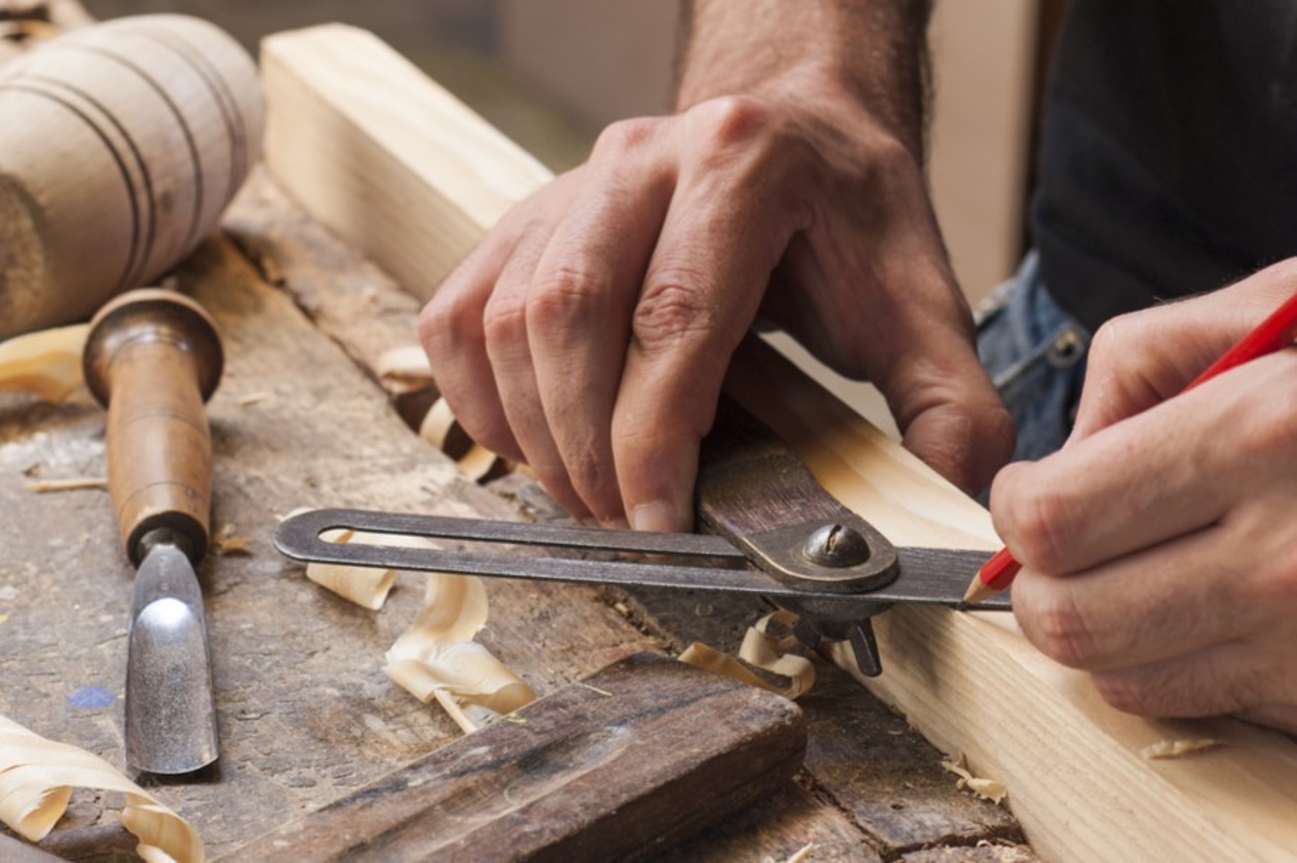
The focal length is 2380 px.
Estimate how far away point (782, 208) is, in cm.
67.6
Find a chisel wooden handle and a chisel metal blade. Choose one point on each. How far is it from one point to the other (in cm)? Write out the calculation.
Chisel wooden handle: at (156, 412), depth ≈ 67.7 cm
Chisel metal blade: at (169, 669), depth ≈ 59.0 cm
Difference in the image plane ≈ 6.8 cm
Depth difference = 67.7 - 59.0 = 8.7 cm
Straight-line distance = √(difference in the image plane² + depth difference²) = √(6.8² + 8.7²) = 11.0 cm
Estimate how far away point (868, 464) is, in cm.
64.3
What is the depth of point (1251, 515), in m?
0.51
